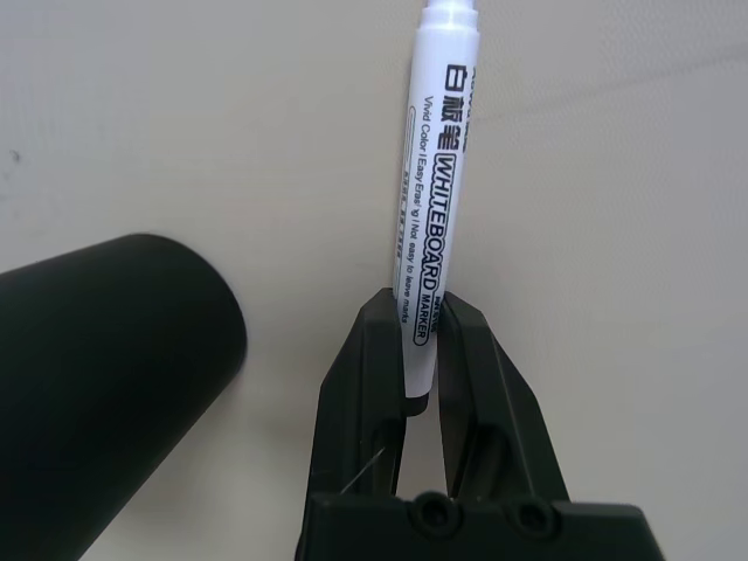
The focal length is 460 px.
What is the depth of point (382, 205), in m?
0.125
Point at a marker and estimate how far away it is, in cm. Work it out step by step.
Position in the image: (435, 188)
Endpoints: (401, 194), (458, 201)
Size in pixels = sqrt((458 - 401)^2 + (201 - 194)^2) = 57 px
Real size ≈ 1.4 cm
Depth = focal length * real size / size in pixels = 460 * 1.4 / 57 = 11.3 cm
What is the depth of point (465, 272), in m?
0.126
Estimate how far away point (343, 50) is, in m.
0.113
